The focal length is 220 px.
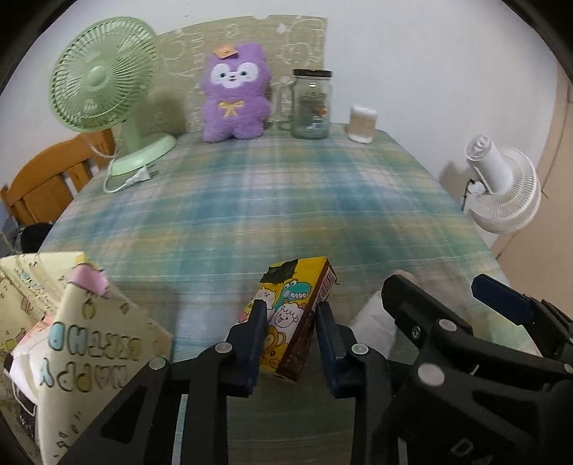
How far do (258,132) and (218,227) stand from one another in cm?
26.5

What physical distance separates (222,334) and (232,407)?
2.14 inches

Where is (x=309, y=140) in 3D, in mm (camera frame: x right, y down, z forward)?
(40, -211, 384)

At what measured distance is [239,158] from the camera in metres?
0.325

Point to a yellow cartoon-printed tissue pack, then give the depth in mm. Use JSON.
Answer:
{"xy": [294, 311], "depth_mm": 115}

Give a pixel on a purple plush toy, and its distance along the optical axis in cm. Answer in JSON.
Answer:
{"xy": [235, 93], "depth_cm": 32.0}

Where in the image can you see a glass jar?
(311, 104)

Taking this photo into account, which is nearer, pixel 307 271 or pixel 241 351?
pixel 241 351

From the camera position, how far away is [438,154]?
1.713ft

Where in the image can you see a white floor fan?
(501,189)

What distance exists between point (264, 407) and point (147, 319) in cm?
9.0

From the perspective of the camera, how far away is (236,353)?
78 mm

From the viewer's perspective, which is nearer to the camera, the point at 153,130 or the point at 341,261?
the point at 341,261

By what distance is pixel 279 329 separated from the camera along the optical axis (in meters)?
0.111

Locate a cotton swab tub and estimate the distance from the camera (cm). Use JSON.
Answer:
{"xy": [362, 123], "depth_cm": 36.2}

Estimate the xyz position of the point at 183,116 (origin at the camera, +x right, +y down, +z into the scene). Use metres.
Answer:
(-0.254, -0.324, 0.415)

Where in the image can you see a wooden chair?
[49,175]

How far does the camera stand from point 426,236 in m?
0.213

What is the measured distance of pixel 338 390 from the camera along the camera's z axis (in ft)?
0.208

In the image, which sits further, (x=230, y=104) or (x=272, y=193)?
(x=230, y=104)

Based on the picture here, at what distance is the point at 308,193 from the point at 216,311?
173 mm

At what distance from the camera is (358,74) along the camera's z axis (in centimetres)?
37.0

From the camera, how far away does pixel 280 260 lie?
191 mm
